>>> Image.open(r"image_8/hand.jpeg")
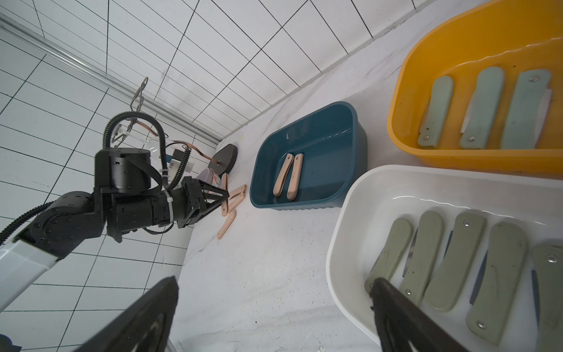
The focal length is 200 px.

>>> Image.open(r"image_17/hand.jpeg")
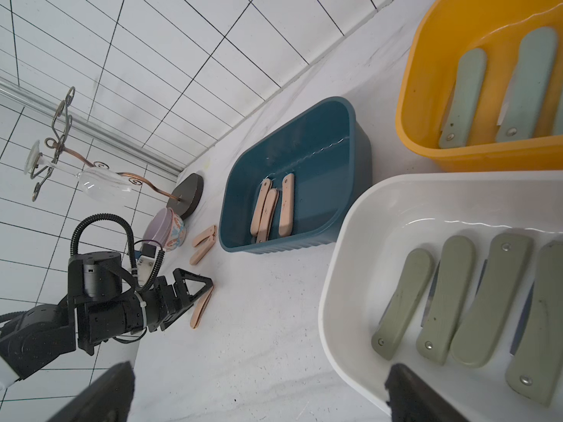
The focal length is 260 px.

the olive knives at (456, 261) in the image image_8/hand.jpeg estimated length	9.9 cm
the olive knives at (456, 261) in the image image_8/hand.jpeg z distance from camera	19.8 cm
